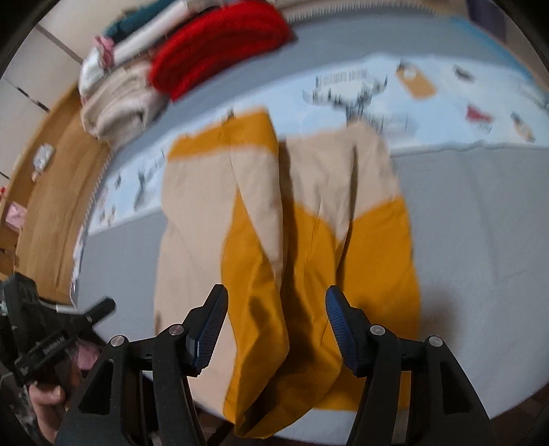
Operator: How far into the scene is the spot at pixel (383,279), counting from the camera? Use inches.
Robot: ~7.7 in
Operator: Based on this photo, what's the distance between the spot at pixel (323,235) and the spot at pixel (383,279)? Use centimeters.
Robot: ~8.0 cm
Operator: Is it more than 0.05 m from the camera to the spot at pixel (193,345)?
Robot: Yes
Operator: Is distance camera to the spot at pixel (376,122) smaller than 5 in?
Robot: No
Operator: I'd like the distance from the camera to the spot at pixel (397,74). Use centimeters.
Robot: ~29.7 cm
